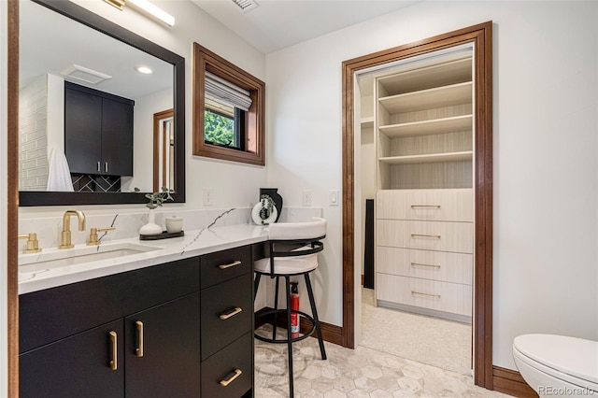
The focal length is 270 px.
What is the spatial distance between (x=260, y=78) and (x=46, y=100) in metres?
1.56

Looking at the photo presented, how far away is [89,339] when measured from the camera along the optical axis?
2.71 ft

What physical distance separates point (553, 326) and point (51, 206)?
254cm

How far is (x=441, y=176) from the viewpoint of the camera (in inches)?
117

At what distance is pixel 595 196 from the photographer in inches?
54.1

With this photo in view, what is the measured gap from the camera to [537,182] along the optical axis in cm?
149

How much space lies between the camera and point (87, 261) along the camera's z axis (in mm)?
1197

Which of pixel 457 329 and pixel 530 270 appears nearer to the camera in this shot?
pixel 530 270

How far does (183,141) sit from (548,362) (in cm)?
214

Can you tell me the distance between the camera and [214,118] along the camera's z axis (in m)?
2.05

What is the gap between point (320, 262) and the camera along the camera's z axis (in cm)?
216

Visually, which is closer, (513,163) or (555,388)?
(555,388)

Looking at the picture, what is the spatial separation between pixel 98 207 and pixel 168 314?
2.32 ft

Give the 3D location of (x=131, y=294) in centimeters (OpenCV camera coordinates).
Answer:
(-57, 33, 93)

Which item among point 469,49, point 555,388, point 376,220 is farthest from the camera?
point 376,220

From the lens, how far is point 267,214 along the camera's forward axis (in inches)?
83.4

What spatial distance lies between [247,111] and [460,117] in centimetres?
185

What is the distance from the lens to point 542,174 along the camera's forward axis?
4.86 feet

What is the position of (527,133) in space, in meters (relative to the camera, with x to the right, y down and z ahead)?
(1.26, -0.36, 1.51)

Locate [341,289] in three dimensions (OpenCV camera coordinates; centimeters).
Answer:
(32, 68, 207)

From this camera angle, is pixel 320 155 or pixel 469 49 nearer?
pixel 469 49

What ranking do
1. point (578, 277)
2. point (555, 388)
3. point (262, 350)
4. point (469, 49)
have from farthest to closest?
point (262, 350), point (469, 49), point (578, 277), point (555, 388)

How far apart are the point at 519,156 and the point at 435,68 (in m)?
1.35
